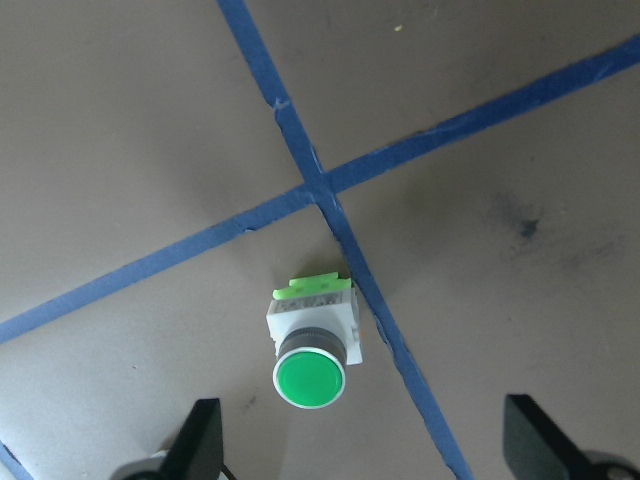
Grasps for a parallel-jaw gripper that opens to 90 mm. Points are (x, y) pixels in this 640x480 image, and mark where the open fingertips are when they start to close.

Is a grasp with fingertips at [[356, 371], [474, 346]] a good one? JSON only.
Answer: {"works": false, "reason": "finger_hits_object"}

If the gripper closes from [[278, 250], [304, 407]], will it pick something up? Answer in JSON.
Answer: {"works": true}

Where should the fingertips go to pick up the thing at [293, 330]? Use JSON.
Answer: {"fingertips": [[254, 342], [383, 317]]}

